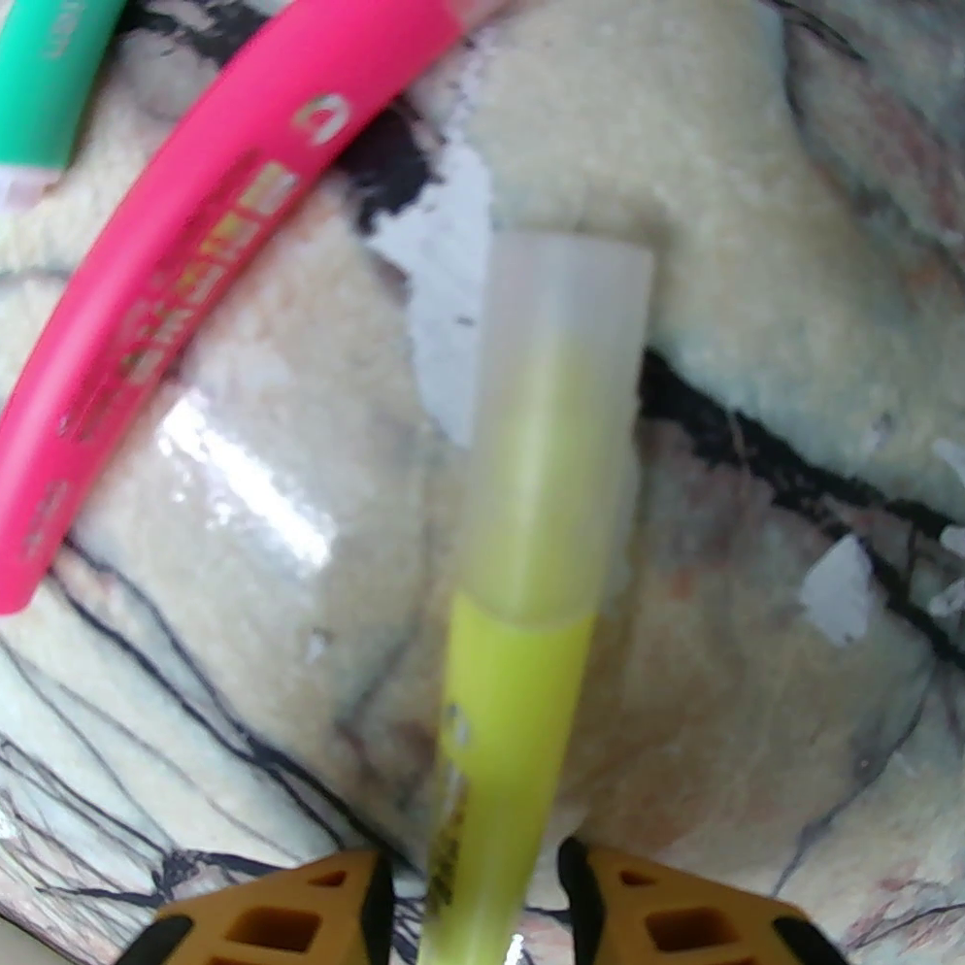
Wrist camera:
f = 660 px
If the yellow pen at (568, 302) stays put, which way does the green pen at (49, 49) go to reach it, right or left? right
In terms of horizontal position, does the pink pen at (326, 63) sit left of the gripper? yes
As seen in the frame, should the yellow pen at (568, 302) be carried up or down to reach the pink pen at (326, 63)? up
